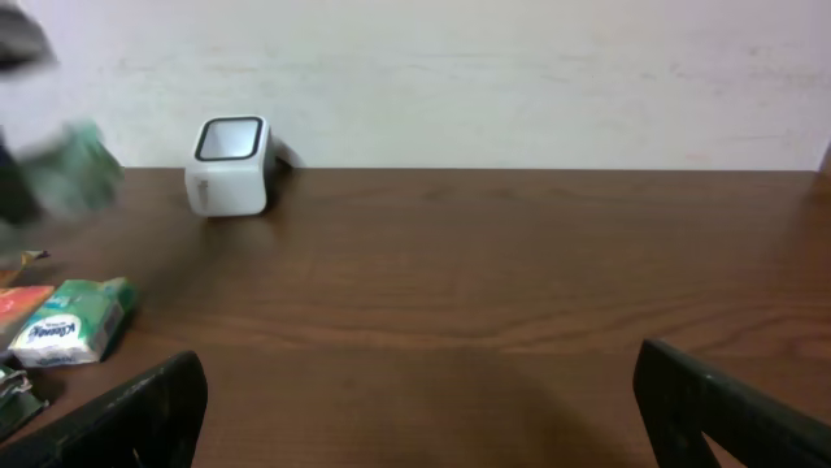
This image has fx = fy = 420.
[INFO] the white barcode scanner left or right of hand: left
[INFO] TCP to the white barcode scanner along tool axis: 38 cm
